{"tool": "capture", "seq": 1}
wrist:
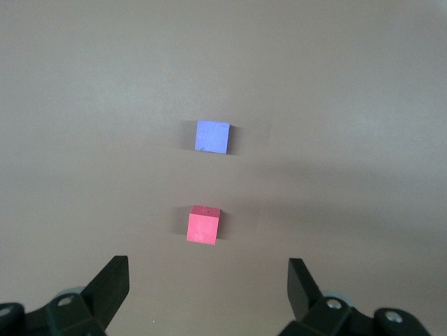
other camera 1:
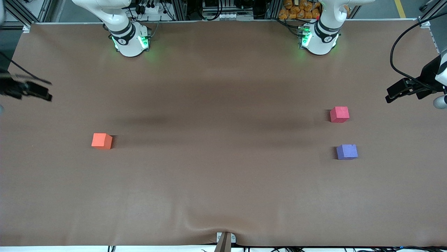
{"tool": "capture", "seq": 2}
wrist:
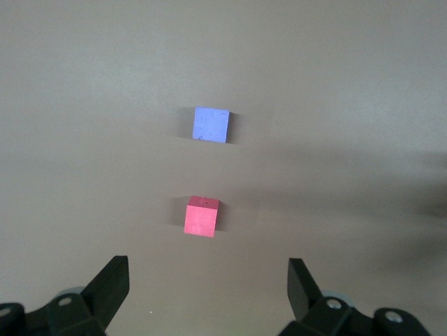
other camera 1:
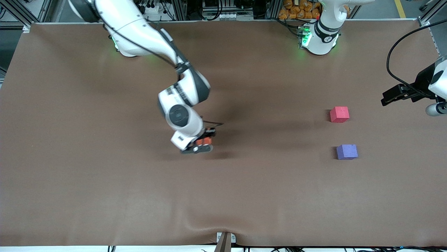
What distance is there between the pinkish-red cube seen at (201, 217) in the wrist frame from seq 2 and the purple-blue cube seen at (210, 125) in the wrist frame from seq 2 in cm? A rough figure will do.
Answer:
18cm
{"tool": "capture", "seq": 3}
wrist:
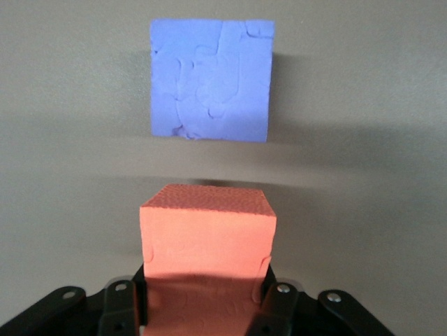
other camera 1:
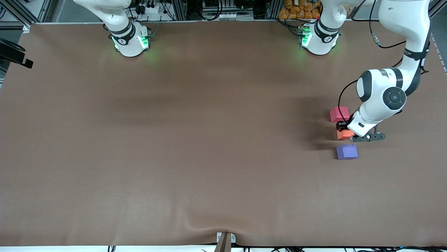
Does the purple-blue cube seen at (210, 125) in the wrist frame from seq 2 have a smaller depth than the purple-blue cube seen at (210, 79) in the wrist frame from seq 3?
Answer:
No
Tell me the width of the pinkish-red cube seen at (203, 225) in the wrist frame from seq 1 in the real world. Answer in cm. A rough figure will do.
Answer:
6cm
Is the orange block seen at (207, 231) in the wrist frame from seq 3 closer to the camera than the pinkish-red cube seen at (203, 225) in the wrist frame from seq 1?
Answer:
Yes
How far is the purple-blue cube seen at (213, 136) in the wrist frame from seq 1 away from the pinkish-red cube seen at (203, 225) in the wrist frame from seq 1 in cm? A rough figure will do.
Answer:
18cm
